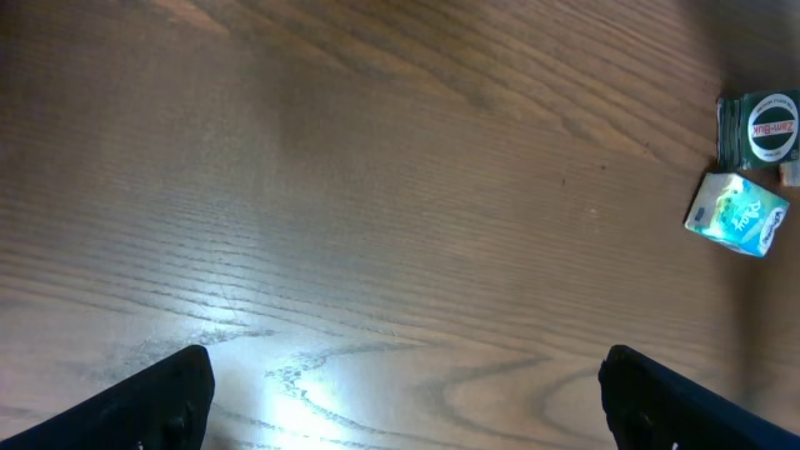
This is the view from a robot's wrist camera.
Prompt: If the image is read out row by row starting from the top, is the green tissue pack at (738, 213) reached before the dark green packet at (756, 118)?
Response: no

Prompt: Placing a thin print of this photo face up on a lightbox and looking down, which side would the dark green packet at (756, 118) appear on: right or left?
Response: right

